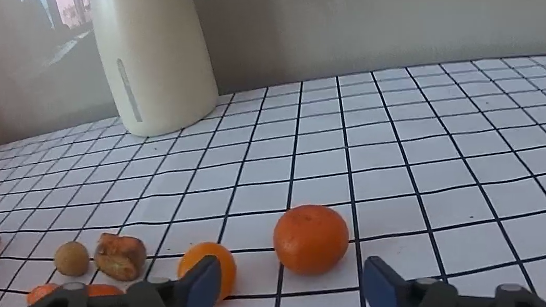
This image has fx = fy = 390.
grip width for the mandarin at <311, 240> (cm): 4.4
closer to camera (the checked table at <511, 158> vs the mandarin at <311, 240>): mandarin
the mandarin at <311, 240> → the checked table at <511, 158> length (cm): 19.0
